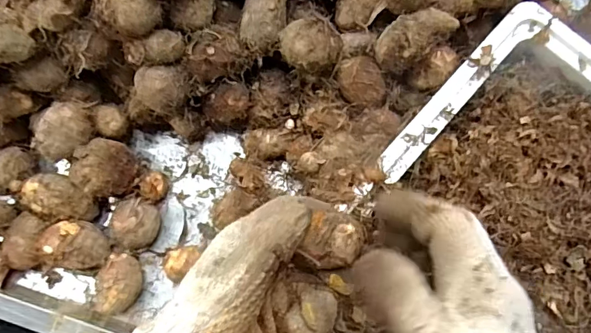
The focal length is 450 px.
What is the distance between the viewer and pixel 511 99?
0.42 m

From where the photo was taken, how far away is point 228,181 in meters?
0.46

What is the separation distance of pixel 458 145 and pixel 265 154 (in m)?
0.18

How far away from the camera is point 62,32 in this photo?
0.40 metres

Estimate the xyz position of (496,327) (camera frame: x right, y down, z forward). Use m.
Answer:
(0.101, 0.080, 0.228)

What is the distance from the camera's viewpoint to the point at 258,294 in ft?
0.84

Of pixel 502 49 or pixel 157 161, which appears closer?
pixel 502 49

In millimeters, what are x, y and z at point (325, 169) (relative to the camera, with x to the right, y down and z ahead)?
(27, 2, 393)

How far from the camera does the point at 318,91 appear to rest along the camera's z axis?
42.6 cm

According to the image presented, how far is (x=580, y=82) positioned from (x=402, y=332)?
33.1 centimetres

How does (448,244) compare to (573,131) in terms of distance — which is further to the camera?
(573,131)

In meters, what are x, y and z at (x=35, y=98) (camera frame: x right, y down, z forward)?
(-0.242, -0.065, 0.437)

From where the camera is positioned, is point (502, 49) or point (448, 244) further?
point (502, 49)

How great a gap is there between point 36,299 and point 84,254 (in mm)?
67

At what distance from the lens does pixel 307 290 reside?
0.939 feet

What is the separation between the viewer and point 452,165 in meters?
0.41

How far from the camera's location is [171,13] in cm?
38.6

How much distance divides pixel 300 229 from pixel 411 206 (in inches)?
2.59

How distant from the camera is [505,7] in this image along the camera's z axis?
409 mm

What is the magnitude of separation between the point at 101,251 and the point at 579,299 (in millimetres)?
412

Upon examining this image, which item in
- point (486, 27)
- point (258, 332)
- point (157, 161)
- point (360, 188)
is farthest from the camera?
point (157, 161)

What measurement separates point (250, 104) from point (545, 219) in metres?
0.28

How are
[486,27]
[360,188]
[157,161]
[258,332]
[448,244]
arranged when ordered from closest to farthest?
1. [448,244]
2. [258,332]
3. [360,188]
4. [486,27]
5. [157,161]
